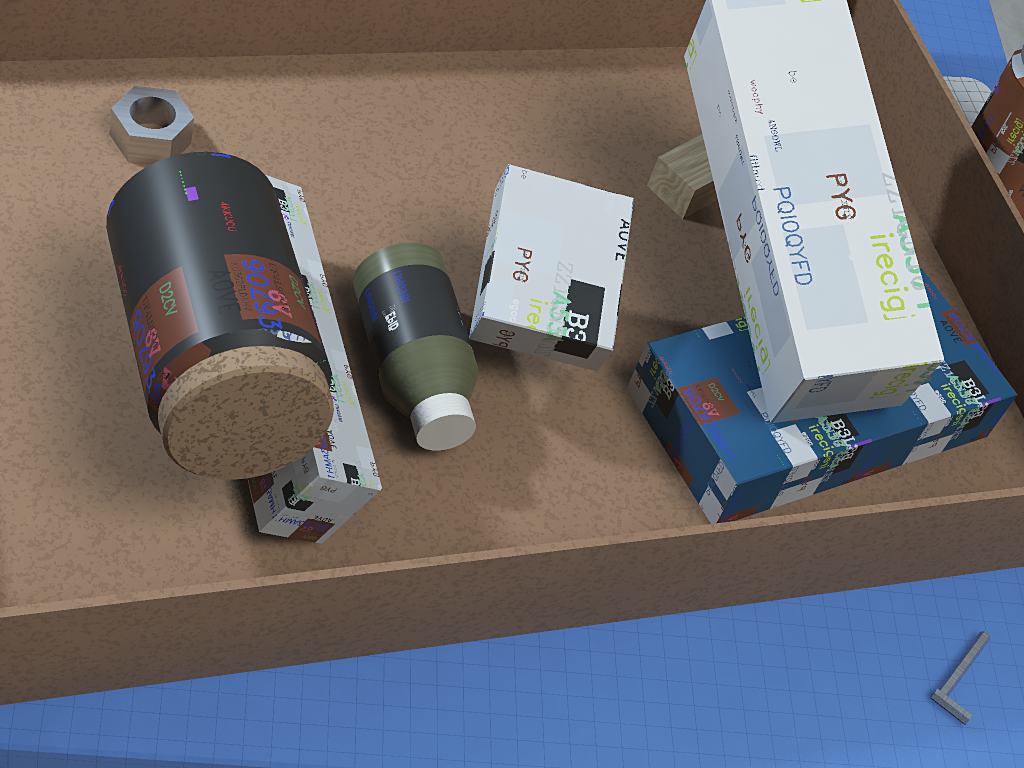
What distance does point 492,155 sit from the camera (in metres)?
1.05

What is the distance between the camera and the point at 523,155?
1052 mm

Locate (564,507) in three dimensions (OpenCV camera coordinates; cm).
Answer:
(2.6, 6.2, 90.3)

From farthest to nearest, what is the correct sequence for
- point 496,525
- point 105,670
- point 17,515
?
point 496,525 > point 17,515 > point 105,670

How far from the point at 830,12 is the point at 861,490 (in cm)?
25.0

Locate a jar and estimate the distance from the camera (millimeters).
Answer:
[219, 316], 766 millimeters

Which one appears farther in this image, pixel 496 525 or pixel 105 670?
pixel 496 525

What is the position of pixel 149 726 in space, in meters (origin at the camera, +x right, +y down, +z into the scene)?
(-0.158, 0.150, 0.787)

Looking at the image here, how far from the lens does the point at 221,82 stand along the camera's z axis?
1034 mm

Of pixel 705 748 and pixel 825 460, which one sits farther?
pixel 825 460

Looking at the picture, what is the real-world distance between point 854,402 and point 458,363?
0.20 m

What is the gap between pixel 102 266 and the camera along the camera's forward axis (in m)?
0.93

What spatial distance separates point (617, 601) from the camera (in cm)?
85.5

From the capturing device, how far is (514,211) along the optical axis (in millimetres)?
911

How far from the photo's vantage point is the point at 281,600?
0.77m

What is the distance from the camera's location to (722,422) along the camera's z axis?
90.7 centimetres

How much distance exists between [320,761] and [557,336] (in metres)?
0.24

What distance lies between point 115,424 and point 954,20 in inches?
26.23
